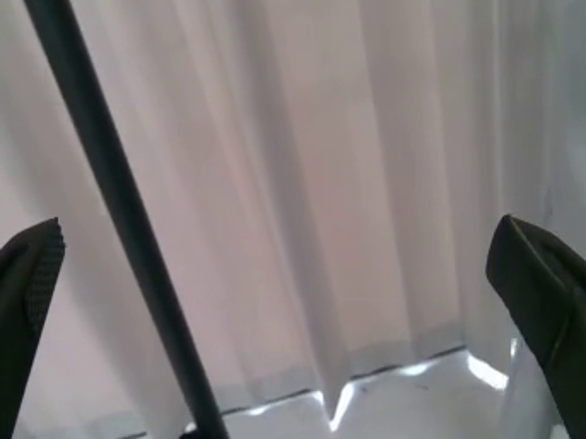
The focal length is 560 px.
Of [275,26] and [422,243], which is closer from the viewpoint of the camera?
[275,26]

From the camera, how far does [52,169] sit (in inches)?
39.34

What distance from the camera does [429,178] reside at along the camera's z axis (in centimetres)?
116.1

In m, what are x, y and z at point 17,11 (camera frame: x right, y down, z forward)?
(-0.455, -0.347, 0.893)

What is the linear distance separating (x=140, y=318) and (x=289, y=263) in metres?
0.353

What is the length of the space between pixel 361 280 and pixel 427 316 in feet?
0.666

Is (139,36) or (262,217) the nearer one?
(139,36)

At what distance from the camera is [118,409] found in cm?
129.4

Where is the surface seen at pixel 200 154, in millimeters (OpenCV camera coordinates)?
(-174, -121, 1044)

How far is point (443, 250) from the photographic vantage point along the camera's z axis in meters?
1.250

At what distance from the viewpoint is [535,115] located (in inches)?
42.91

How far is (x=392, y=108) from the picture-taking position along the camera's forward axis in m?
1.071

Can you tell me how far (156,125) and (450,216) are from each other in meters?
0.636

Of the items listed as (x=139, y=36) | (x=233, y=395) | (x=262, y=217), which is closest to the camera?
(x=139, y=36)

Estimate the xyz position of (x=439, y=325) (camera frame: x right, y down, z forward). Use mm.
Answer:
(347, 254, 1352)

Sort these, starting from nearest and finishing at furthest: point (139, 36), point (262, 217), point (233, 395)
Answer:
1. point (139, 36)
2. point (262, 217)
3. point (233, 395)

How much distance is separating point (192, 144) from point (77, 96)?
2.455 ft

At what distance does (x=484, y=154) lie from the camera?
1141 millimetres

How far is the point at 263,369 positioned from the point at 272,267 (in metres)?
0.298

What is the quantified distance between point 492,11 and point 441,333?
726mm

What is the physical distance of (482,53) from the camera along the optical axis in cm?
105.4

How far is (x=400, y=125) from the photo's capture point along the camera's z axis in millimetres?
1092

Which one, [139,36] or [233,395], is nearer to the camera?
[139,36]
